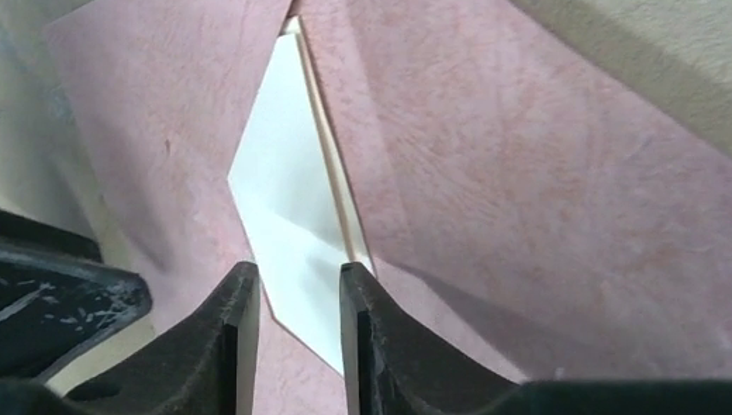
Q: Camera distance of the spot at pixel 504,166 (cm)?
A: Approx. 13.7 cm.
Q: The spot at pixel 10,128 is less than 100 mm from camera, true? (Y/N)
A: N.
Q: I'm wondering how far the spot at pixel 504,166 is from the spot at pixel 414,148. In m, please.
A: Approx. 0.021 m.
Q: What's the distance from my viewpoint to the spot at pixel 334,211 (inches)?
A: Approx. 6.3 in.
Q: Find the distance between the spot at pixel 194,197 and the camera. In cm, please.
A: Approx. 18.1 cm.
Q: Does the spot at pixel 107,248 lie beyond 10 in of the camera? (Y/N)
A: N.
